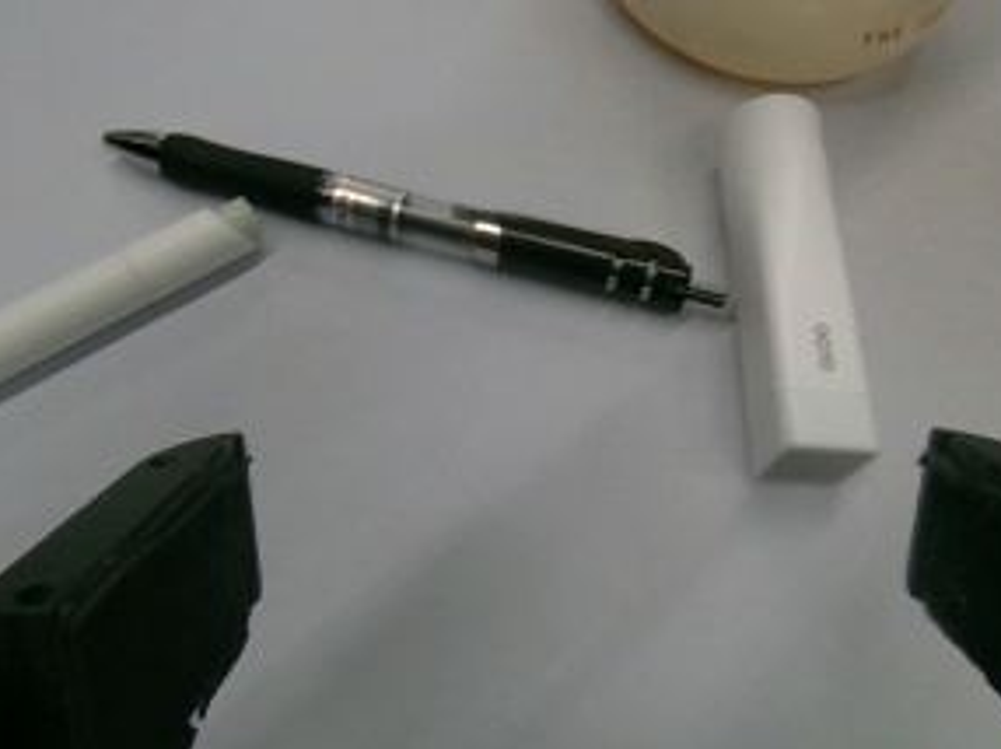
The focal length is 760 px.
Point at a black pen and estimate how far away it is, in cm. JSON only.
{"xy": [631, 271], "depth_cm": 16.7}
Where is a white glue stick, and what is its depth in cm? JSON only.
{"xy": [810, 418], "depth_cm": 14.3}
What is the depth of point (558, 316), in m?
0.17
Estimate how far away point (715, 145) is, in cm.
20.0
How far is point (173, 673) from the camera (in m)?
0.07
